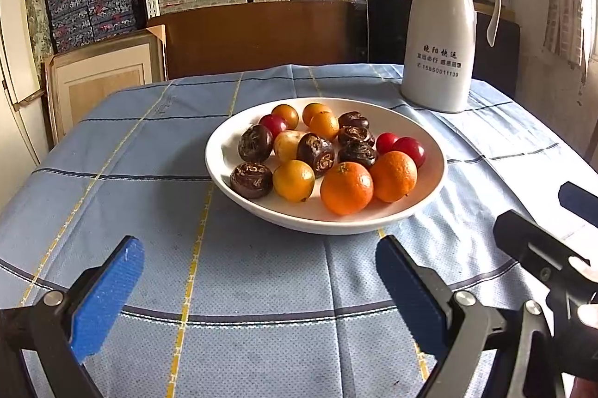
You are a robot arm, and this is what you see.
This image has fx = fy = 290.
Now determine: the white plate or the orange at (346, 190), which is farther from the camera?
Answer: the white plate
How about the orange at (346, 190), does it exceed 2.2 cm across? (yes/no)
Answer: yes
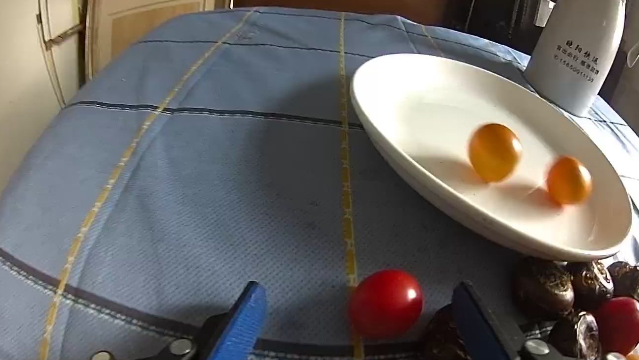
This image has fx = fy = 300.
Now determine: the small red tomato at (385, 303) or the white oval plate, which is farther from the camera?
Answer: the white oval plate
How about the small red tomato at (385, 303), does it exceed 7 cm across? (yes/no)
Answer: no
